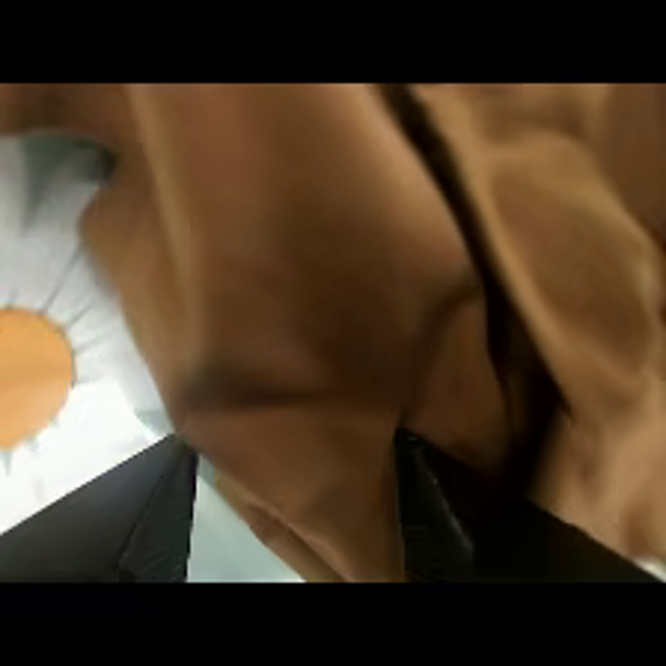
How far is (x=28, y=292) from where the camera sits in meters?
0.17

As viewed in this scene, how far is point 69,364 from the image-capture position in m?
0.18

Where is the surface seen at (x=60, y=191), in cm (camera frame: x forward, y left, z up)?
(16.6, 5.8, 3.6)

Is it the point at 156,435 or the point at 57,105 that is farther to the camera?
the point at 156,435

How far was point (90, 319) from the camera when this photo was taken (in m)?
0.18

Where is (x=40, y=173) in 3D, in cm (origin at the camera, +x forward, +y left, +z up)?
(16.2, 6.1, 3.9)

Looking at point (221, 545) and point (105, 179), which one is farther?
point (221, 545)

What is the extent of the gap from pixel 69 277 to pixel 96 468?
2.19 inches

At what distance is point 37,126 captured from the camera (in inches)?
6.16

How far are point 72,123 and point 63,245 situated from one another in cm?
3.0

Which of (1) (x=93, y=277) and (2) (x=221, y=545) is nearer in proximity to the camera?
(1) (x=93, y=277)

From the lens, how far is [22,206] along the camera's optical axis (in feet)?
0.54

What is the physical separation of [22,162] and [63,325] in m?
0.04

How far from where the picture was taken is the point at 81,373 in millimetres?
185

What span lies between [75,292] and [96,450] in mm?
46

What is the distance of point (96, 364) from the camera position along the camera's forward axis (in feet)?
0.61

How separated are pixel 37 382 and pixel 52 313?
1.8 cm

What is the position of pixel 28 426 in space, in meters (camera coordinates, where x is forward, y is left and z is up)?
(0.180, 0.071, -0.021)

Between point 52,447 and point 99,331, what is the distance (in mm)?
33

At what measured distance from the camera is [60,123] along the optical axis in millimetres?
158

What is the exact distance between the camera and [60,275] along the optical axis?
175mm
